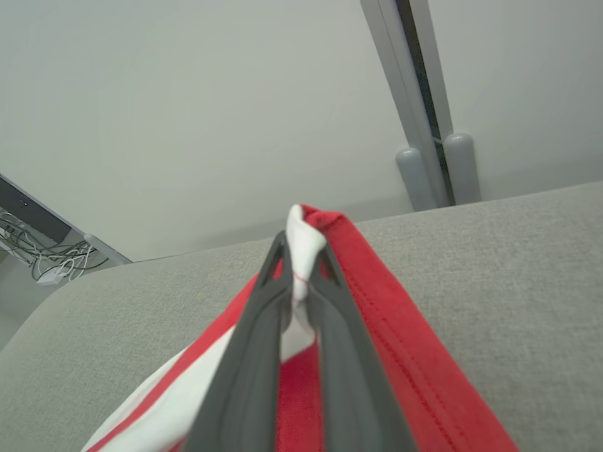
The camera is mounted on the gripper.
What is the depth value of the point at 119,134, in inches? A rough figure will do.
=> 23 in.
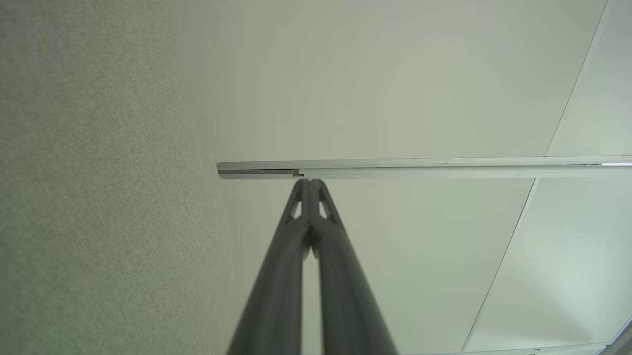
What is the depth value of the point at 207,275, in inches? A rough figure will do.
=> 14 in.
